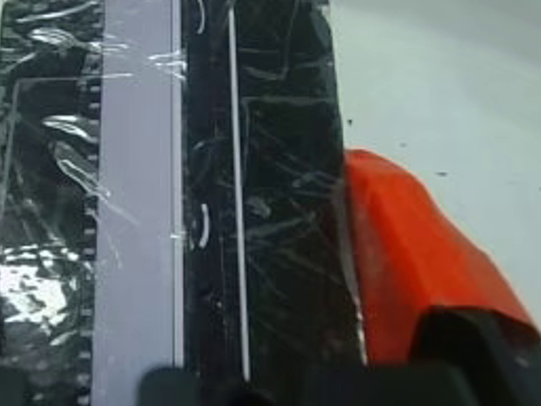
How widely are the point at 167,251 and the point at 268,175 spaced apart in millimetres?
23

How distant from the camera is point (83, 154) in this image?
0.109 meters

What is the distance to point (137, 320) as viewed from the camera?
0.324ft

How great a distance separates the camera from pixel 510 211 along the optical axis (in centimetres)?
20.4

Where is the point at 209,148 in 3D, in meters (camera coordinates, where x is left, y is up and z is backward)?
(0.011, 0.010, -0.113)

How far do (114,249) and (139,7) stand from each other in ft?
0.164

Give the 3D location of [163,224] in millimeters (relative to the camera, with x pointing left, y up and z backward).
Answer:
(18, -4, -106)

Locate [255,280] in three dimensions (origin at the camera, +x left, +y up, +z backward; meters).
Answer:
(0.002, -0.013, -0.105)

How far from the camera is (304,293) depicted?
0.105 metres

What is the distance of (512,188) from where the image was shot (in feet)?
0.698

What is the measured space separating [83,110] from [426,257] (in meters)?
0.064

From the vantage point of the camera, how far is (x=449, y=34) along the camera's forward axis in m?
0.268

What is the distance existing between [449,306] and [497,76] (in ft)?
0.639

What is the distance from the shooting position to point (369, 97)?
0.219m

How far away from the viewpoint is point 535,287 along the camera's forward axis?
7.26 inches

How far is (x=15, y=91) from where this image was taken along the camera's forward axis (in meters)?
0.112

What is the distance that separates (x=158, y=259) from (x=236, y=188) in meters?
0.019
